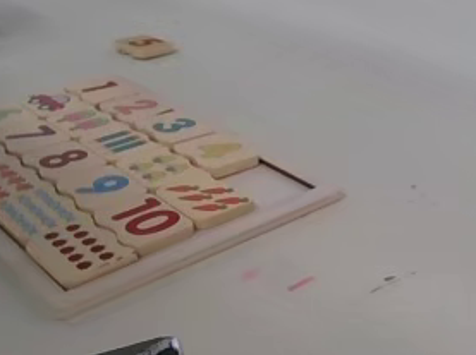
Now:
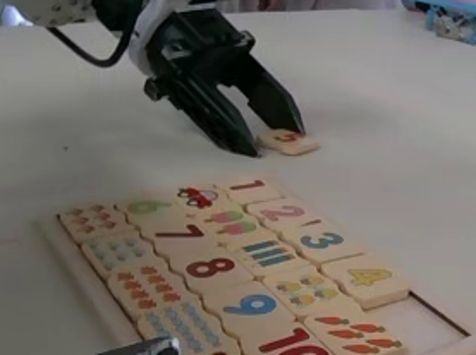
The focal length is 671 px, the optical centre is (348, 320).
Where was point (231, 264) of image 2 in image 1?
[84, 154]
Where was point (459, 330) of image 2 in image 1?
[305, 184]
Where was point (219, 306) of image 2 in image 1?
[72, 188]
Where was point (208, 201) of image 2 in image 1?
[60, 104]
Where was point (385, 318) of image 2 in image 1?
[235, 182]
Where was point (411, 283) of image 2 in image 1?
[259, 151]
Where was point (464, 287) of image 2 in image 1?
[314, 151]
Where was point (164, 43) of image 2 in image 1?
moved
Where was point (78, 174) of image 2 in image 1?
out of view
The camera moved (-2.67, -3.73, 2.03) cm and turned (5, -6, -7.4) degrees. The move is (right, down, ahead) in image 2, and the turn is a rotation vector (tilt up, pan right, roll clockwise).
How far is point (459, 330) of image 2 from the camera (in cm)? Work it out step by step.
Same point in image 1: (305, 184)
Lens distortion: small
Without the rotation = (305, 184) rotated by (-5, 6, 7.4) degrees = (389, 244)
Parallax in y = 244 - 330 = -86 px
Pixels from centre = 244 - 320 = -76 px
Depth = (focal length * move down - pixels from centre * move ahead) / parallax = (671 * (-3.73) - (-76) * 2.03) / (-86) = (-2502.83 - (-154.28)) / (-86) = -2348.55 / (-86) = 27.3 cm
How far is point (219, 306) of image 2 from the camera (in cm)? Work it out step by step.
Same point in image 1: (72, 188)
Lens distortion: small
Without the rotation = (72, 188) rotated by (-5, 6, 7.4) degrees = (169, 223)
Parallax in y = 223 - 306 = -83 px
Pixels from centre = 223 - 320 = -97 px
Depth = (focal length * move down - pixels from centre * move ahead) / parallax = (671 * (-3.73) - (-97) * 2.03) / (-83) = (-2502.83 - (-196.91)) / (-83) = -2305.92 / (-83) = 27.8 cm
